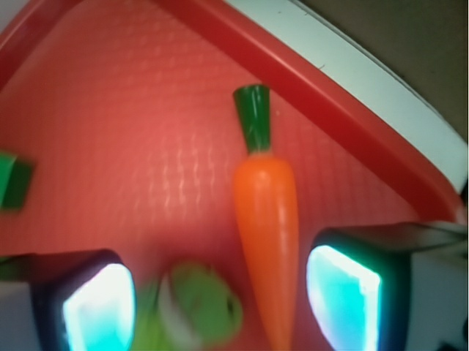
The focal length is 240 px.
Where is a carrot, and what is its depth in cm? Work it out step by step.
Location: (264, 190)
Endpoints: (237, 221), (297, 214)
Size in the image = sqrt((297 - 237)^2 + (221 - 214)^2) = 60 px
True size: about 2.7 cm
Distance from the camera = focal length * true size / size in the image = 240 * 2.7 / 60 = 10.8 cm
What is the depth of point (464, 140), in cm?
13.6
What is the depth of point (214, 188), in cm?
12.8
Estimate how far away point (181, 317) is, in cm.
8.8
